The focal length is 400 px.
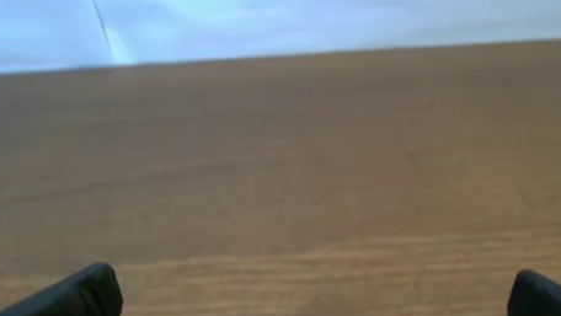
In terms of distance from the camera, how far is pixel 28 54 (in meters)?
0.623

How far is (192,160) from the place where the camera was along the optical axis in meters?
0.430

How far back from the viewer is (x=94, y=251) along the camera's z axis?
13.27 inches

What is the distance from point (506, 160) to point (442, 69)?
0.218 m

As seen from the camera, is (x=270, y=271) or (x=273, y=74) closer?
(x=270, y=271)

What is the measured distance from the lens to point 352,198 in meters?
0.364

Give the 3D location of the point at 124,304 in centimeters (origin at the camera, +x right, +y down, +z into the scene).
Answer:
(-11.0, 10.4, 29.3)

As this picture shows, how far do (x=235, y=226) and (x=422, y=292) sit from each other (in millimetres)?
160

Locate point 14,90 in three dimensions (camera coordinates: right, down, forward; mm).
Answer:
(-371, -95, 594)

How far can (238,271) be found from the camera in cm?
30.9

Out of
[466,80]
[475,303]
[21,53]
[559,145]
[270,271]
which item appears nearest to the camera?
[475,303]

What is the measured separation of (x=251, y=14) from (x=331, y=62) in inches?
5.34

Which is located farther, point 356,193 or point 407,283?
point 356,193

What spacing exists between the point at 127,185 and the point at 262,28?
322 mm

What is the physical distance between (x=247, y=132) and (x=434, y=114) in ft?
0.731

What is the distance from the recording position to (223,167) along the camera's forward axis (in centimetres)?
41.7

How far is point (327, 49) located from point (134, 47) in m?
0.290

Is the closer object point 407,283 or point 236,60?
point 407,283

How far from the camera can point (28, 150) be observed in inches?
18.35

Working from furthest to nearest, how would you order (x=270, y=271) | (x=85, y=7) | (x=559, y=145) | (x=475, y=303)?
1. (x=85, y=7)
2. (x=559, y=145)
3. (x=270, y=271)
4. (x=475, y=303)

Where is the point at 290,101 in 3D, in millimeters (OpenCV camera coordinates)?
(14, -72, 517)

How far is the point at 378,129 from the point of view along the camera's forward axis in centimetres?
45.2

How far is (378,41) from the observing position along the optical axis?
0.623 m
